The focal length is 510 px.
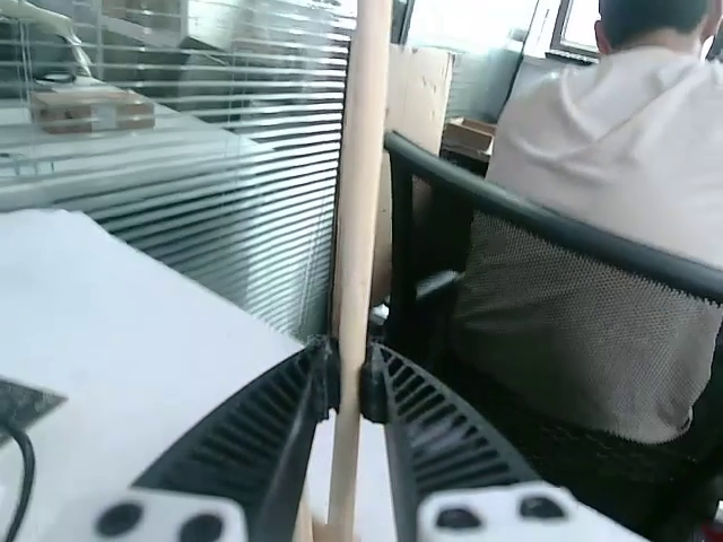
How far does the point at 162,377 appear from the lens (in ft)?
1.369

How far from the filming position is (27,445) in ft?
1.119

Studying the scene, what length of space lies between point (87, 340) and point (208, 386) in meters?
0.118

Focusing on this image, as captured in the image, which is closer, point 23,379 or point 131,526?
point 131,526

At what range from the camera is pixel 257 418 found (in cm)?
9.8

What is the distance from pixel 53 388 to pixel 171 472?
1.212 ft

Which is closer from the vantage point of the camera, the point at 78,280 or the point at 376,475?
the point at 376,475

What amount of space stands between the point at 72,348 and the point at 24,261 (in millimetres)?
158

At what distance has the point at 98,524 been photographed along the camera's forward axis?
72mm

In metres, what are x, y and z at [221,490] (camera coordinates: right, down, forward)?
(-0.021, 0.036, 0.081)

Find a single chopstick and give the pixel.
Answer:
[365, 169]

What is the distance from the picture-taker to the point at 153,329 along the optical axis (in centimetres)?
46.6

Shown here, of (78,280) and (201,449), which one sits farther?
(78,280)

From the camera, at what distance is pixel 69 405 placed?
0.378 metres

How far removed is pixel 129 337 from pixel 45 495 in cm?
15.7

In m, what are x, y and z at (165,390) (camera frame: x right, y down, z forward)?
(-0.150, 0.100, 0.407)

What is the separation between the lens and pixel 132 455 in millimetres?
352

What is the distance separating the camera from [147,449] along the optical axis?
358 millimetres
